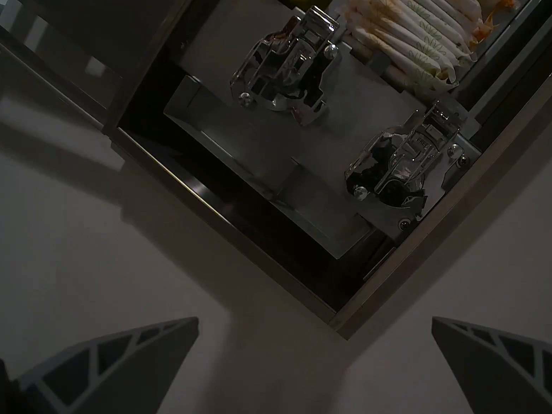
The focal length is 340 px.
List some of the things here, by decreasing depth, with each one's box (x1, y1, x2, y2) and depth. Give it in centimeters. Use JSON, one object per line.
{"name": "silver metal latch mechanism", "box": [345, 98, 468, 212], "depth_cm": 27.1}
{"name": "silver metal latch mechanism", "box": [230, 6, 345, 125], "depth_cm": 26.9}

